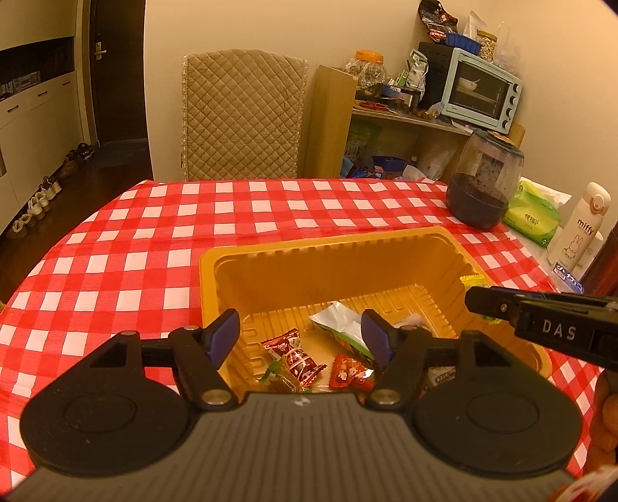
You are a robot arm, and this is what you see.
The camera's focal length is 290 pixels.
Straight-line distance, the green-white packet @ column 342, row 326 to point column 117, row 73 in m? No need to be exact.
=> 3.03
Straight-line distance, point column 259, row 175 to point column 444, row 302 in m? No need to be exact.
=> 0.89
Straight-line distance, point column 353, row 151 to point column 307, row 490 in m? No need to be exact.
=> 1.35
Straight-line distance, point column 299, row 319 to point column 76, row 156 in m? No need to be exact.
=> 2.78
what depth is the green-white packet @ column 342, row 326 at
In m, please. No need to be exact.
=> 0.25
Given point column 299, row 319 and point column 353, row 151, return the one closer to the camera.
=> point column 299, row 319
